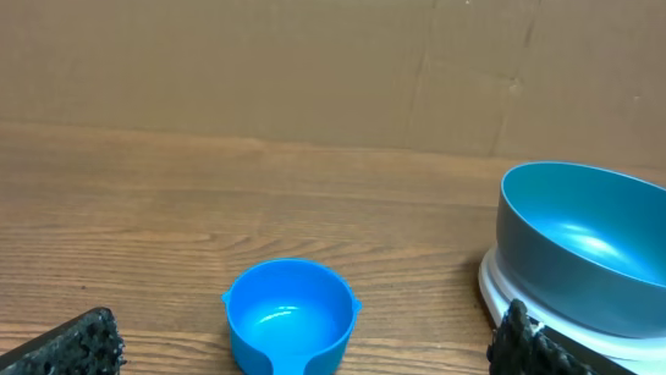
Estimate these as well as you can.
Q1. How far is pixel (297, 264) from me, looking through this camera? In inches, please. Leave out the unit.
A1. 11.9

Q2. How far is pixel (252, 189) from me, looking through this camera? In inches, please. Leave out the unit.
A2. 18.9

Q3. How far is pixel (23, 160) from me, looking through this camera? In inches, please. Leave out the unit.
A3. 19.0

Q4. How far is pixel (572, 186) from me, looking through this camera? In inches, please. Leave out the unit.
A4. 15.0

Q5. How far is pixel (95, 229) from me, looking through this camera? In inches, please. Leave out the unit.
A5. 15.0

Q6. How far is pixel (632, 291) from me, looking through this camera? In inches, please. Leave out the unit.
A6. 9.6

